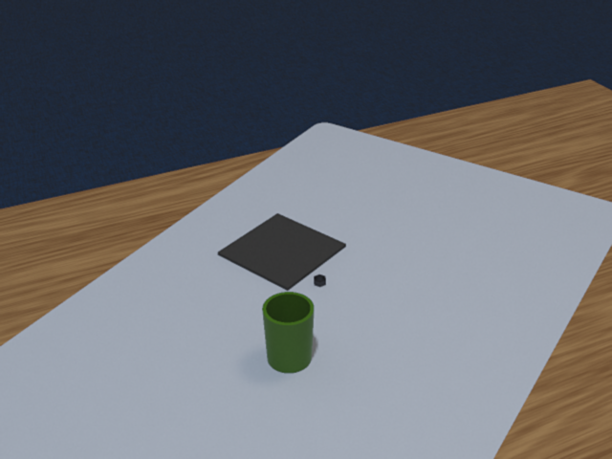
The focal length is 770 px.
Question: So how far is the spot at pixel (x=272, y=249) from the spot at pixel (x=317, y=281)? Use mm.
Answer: 61

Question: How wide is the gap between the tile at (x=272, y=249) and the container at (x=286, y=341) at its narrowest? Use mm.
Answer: 59

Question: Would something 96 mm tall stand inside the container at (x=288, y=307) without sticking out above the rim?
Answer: No

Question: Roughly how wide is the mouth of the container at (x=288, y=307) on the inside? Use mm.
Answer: 30

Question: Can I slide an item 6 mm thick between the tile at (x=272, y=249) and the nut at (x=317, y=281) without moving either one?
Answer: Yes

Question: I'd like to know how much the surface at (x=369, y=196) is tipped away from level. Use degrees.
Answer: 0

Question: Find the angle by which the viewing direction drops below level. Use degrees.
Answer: 34

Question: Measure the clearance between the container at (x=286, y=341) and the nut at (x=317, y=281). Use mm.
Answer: 67

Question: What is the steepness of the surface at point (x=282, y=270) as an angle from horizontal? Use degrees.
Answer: 0

